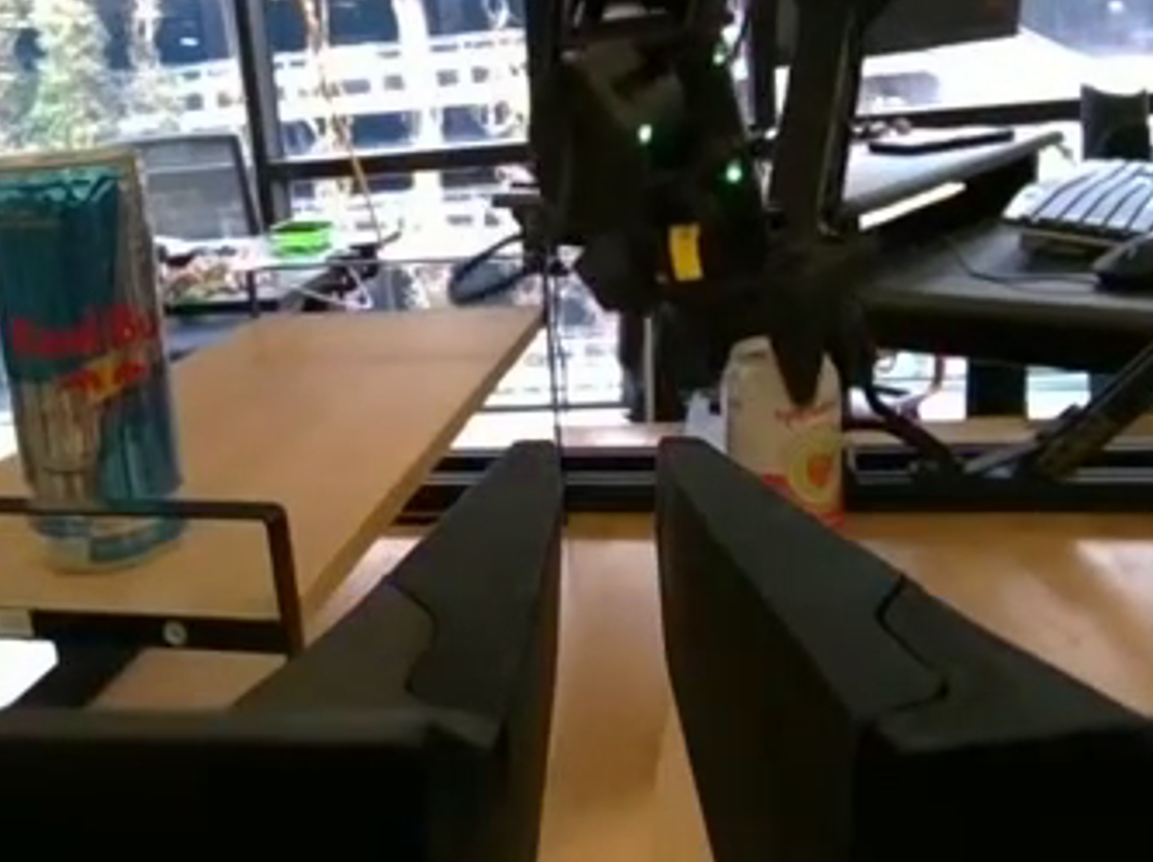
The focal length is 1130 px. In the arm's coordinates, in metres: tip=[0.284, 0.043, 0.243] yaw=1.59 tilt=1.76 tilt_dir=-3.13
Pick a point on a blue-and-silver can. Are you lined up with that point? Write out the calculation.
Blue-and-silver can: pixel (81, 361)
Where the gripper would land if lowered vertically: below the image
Error right in the image ≈ -0.145 m
Error up in the image ≈ 0.239 m
Image right, in the arm's axes = (cos(yaw), sin(yaw)) = (cos(1.59), sin(1.59)) = (-0.019, 1.000)
Image up, in the arm's axes = (-sin(yaw), cos(yaw)) = (-1.000, -0.019)
Move = error right * image right + error up * image up = -0.145 * (-0.019, 1.000) + 0.239 * (-1.000, -0.019) = (-0.236, -0.150) m
Target = tip + move = (0.284, 0.043) + (-0.236, -0.150) = (0.048, -0.107) m
Distance to move = sqrt((-0.236)^2 + (-0.150)^2) = 0.280 m
Lined up (within 0.02 m)? 0.280 >= 0.02, so no
